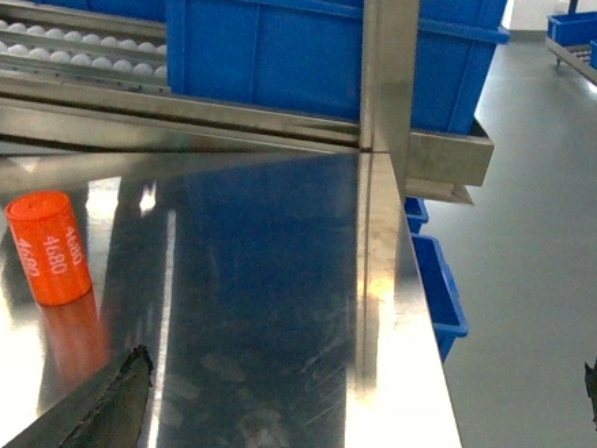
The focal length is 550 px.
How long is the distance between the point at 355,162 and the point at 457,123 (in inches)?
7.55

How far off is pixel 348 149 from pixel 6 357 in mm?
502

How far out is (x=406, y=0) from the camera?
0.639m

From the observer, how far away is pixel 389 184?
659mm

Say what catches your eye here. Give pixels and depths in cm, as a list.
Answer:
- capacitor (49, 248): 42.7 cm

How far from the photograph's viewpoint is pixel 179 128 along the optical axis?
2.558 feet

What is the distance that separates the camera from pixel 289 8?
0.745 m

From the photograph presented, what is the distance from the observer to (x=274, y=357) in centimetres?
39.6

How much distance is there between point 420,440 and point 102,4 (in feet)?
3.871

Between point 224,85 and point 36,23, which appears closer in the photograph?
point 224,85

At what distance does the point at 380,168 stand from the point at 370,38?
6.27 inches

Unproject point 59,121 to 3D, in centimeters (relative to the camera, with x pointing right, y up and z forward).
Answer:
(-33.2, 14.2, 77.1)

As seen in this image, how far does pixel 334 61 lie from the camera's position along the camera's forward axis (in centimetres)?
77.6

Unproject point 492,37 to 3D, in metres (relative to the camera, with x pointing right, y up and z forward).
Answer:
(0.261, 0.251, 0.728)

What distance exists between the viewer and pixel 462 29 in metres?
0.729

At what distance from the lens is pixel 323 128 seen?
2.569 ft

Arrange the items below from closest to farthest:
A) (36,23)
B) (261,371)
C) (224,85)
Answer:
(261,371) < (224,85) < (36,23)
